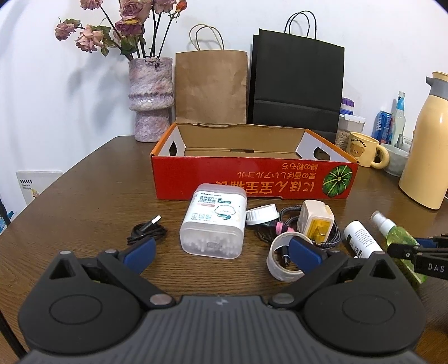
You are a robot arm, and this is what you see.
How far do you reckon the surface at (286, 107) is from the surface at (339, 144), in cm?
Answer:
21.5 cm.
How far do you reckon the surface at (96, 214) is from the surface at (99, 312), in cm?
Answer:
26.8 cm.
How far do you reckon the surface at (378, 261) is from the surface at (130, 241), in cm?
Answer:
22.1 cm.
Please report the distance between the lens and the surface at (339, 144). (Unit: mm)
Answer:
578 mm.
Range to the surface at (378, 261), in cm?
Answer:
7.4 cm.
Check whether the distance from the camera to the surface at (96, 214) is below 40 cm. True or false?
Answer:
True.
